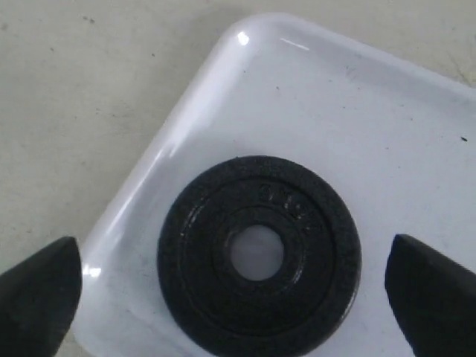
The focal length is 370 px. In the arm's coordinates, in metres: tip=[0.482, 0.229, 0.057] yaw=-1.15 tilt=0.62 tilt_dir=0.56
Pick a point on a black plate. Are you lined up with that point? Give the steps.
Black plate: pixel (201, 253)
Spot straight below the gripper: (242, 260)
Error right in the image ~ -0.016 m
Error up in the image ~ 0.003 m
Image right, in the arm's axes = (cos(yaw), sin(yaw)) = (cos(-1.15), sin(-1.15)) = (0.408, -0.913)
Image up, in the arm's axes = (-sin(yaw), cos(yaw)) = (0.913, 0.408)
Move = error right * image right + error up * image up = -0.016 * (0.408, -0.913) + 0.003 * (0.913, 0.408) = (-0.004, 0.016) m
Goal = tip + move = (0.482, 0.229) + (-0.004, 0.016) = (0.478, 0.245) m
Distance to move = sqrt((-0.004)**2 + 0.016**2) = 0.016 m
Lined up (within 0.02 m)? 0.016 < 0.02, so yes
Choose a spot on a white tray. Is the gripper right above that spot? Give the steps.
White tray: pixel (312, 97)
Spot straight below the gripper: (242, 260)
Error right in the image ~ 0.034 m
Error up in the image ~ 0.081 m
Image right, in the arm's axes = (cos(yaw), sin(yaw)) = (cos(-1.15), sin(-1.15)) = (0.408, -0.913)
Image up, in the arm's axes = (-sin(yaw), cos(yaw)) = (0.913, 0.408)
Move = error right * image right + error up * image up = 0.034 * (0.408, -0.913) + 0.081 * (0.913, 0.408) = (0.088, 0.002) m
Goal = tip + move = (0.482, 0.229) + (0.088, 0.002) = (0.570, 0.231) m
Distance to move = sqrt(0.088**2 + 0.002**2) = 0.088 m
Lined up (within 0.02 m)? 0.088 >= 0.02, so no
